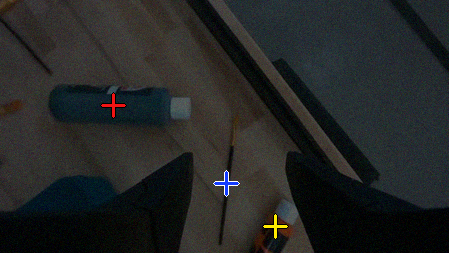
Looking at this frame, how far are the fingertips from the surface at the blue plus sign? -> 21 centimeters
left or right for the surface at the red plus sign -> left
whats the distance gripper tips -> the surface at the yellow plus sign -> 20 centimeters
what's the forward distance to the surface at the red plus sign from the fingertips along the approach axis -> 16 centimeters
